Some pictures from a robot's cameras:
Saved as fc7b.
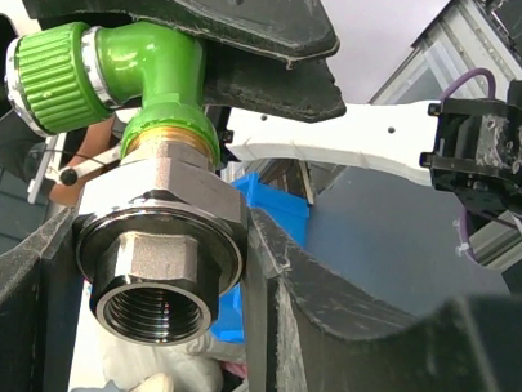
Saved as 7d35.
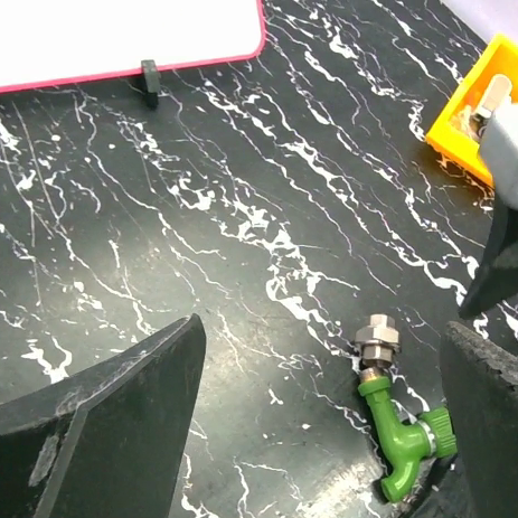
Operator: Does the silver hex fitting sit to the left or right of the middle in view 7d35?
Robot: right
